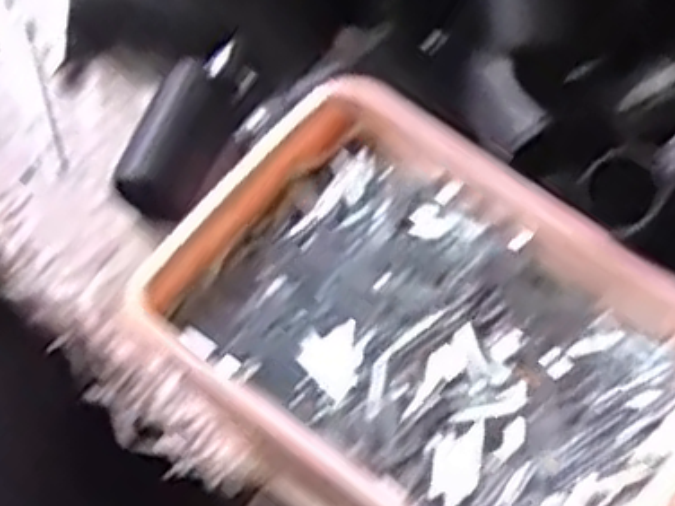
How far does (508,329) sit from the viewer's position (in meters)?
0.450

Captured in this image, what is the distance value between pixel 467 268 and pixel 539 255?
0.029m

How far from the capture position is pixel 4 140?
0.490 metres

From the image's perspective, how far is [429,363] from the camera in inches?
17.12

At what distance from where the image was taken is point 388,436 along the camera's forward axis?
41.8 centimetres

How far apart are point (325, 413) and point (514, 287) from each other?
0.294ft

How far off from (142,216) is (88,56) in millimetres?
84

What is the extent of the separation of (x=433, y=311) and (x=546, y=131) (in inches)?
3.13

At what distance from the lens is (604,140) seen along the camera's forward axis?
1.451 ft

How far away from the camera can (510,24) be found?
437mm

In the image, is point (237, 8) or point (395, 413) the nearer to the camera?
point (395, 413)

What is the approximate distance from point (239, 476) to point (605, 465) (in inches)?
5.31

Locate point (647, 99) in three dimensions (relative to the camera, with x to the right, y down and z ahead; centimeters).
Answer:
(11.5, -5.6, 45.0)

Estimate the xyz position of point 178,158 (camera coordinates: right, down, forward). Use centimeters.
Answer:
(-6.4, -3.7, 46.1)

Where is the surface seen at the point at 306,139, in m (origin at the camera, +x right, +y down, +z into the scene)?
(-0.013, -0.045, 0.462)

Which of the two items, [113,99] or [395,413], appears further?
[113,99]

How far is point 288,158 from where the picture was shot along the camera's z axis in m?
0.458

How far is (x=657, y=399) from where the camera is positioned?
437mm

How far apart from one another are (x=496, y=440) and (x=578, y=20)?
0.533 ft

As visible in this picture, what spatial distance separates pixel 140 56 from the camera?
0.510 meters
